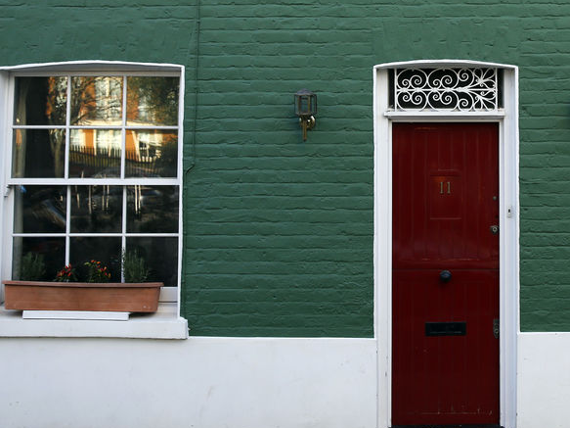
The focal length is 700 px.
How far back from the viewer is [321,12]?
5546 mm

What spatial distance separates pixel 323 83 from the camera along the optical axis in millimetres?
5505

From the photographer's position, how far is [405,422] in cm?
564

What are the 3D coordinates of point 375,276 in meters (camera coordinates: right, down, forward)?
(0.70, 0.48, 5.45)

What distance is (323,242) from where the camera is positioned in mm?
5447

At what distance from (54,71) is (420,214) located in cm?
317

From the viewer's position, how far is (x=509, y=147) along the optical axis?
5.55 meters

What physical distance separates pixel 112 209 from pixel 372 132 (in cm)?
219

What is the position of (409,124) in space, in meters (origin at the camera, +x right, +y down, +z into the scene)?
(0.99, -0.71, 5.67)

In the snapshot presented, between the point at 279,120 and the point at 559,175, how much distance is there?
219cm

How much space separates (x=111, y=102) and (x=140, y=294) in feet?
5.25

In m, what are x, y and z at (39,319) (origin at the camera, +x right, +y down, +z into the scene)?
(-1.92, 0.83, 5.46)

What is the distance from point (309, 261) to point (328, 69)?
4.93 feet

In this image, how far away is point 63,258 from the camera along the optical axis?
578 cm

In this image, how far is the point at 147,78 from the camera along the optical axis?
18.9ft

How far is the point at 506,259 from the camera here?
18.3ft

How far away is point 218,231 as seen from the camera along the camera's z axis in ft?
18.0

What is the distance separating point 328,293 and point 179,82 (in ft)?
6.81
